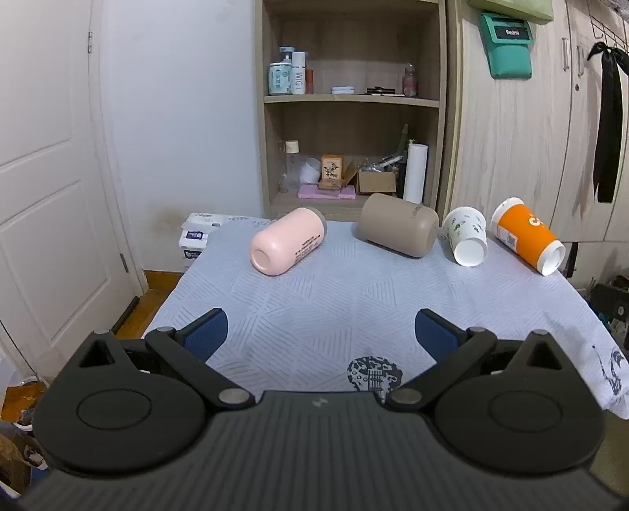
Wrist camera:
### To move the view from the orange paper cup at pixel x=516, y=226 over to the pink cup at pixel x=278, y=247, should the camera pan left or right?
Left.

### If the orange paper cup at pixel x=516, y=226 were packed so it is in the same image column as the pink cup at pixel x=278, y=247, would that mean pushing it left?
Yes.

